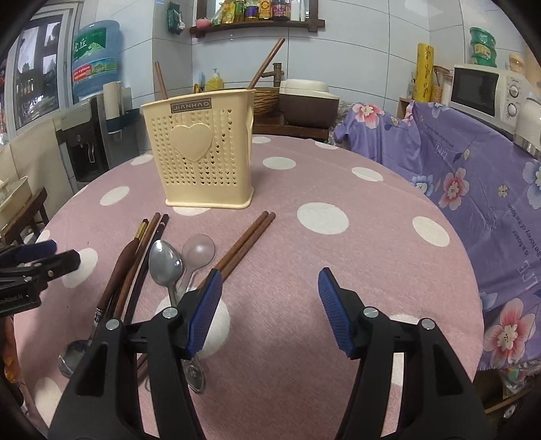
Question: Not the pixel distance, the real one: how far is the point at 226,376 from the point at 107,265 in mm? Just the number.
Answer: 189

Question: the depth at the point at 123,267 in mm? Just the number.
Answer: 178

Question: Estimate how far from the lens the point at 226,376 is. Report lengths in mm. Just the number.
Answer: 116

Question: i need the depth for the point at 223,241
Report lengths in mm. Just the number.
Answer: 232

